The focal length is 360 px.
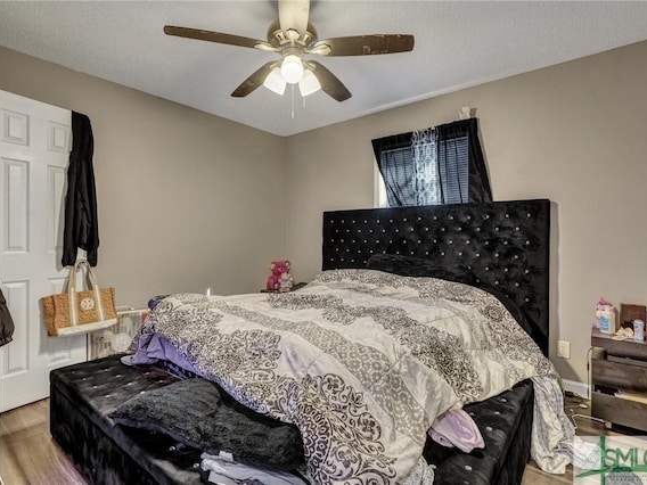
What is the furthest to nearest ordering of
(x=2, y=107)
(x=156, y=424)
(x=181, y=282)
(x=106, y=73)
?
(x=181, y=282), (x=106, y=73), (x=2, y=107), (x=156, y=424)

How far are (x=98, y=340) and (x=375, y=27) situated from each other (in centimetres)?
307

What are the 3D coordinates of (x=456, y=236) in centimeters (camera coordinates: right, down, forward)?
(113, -5, 307)

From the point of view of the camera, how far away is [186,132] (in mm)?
3603

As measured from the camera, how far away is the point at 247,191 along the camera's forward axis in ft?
13.9

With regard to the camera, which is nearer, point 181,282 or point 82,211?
point 82,211

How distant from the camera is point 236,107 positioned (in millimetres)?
3662

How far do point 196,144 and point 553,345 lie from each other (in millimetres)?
3665

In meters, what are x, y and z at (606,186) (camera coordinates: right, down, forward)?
(1.99, -0.40, 2.53)

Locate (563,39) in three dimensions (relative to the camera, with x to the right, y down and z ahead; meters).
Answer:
(1.59, -1.35, 2.39)

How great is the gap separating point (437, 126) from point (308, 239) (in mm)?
1967

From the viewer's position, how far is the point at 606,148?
253 centimetres

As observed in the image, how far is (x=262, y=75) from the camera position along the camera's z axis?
2.26 meters

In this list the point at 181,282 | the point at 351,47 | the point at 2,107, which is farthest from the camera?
the point at 181,282

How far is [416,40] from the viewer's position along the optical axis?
2412 mm

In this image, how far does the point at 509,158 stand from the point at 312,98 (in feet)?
6.00

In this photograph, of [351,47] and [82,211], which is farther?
[82,211]

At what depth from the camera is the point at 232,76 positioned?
9.70 feet

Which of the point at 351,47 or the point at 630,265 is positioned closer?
the point at 351,47

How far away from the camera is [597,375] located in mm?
2266

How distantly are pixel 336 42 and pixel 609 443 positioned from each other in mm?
2739

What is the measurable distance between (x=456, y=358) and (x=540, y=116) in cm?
211

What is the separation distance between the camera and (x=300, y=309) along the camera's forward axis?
221 centimetres
